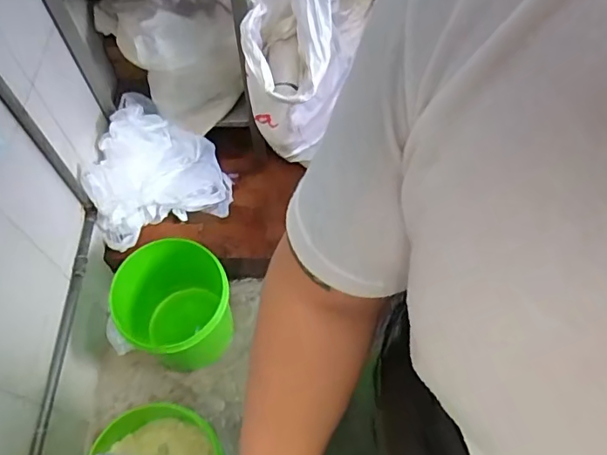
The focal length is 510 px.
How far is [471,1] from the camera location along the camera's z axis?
0.641 ft

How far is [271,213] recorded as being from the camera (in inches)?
61.43

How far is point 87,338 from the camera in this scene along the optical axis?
4.446 feet

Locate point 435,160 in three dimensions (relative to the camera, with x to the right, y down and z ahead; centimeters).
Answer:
(5.4, -2.7, 21.3)

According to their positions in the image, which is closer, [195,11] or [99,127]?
[195,11]

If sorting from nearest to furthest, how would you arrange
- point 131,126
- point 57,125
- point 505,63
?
point 505,63, point 57,125, point 131,126

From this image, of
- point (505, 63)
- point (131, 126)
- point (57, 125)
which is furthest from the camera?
point (131, 126)

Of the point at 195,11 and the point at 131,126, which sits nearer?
the point at 195,11

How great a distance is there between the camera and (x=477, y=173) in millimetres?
200

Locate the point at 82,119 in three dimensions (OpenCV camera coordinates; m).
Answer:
(-0.589, -0.287, 1.311)

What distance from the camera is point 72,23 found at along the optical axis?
118.4 cm

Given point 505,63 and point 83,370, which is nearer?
point 505,63

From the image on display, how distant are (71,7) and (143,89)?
317mm

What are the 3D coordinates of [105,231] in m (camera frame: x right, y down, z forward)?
(-0.559, 0.011, 1.392)

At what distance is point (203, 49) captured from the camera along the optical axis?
132.3cm

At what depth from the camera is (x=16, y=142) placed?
3.194 ft

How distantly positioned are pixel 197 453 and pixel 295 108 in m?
0.81

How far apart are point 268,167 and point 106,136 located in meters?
0.51

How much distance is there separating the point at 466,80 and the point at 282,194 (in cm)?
138.0

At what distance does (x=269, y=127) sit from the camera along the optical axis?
4.159ft

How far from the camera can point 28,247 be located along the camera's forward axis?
1122mm

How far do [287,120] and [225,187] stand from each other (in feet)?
1.35

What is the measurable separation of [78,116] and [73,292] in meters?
0.46
